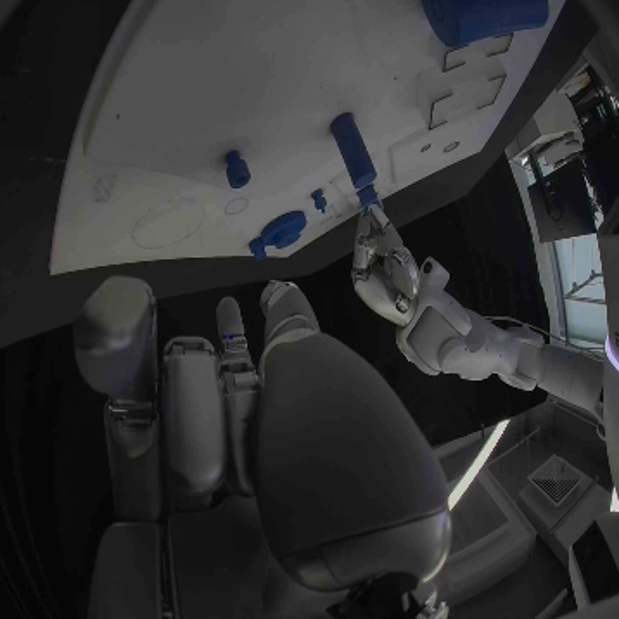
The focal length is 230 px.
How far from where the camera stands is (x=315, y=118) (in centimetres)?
12.4

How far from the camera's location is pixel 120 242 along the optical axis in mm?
140

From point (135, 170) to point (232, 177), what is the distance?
57 millimetres

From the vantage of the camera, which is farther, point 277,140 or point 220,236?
point 220,236

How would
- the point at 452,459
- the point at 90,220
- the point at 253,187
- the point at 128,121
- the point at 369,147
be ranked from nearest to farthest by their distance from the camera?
the point at 128,121 → the point at 90,220 → the point at 253,187 → the point at 369,147 → the point at 452,459

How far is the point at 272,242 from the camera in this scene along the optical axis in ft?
0.96

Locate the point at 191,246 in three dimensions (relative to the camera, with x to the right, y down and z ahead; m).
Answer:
(-0.120, -0.055, 0.217)

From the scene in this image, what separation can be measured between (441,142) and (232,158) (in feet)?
0.78

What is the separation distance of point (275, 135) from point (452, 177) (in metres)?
0.42

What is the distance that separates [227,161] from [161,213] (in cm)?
6.8

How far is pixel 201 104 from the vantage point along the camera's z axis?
8.0 cm

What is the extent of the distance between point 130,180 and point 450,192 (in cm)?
63.8

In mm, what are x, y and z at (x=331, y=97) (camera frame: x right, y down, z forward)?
(14, -95, 113)

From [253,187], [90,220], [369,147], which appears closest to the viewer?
[90,220]

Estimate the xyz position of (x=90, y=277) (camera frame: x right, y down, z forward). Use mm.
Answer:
(-188, -30, 146)

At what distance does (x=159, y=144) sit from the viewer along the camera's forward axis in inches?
3.31

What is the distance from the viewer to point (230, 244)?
0.887ft

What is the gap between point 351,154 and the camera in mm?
132

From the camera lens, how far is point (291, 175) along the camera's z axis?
17.6cm

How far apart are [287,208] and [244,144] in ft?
0.46

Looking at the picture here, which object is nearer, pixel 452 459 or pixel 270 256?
pixel 270 256

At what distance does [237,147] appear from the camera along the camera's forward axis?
118 mm

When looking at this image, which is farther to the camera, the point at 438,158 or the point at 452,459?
the point at 452,459
